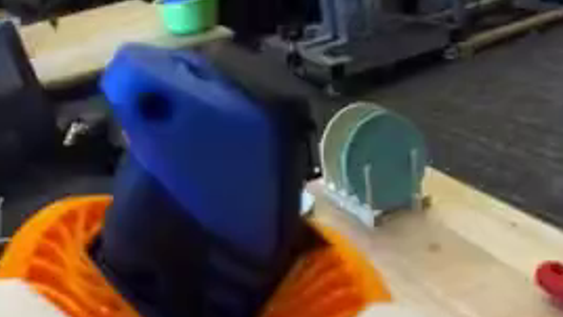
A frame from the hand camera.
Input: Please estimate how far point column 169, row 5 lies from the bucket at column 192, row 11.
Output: 7.5 cm
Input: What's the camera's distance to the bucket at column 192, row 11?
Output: 240.2 cm
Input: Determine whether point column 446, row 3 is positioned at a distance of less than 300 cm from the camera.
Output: Nope
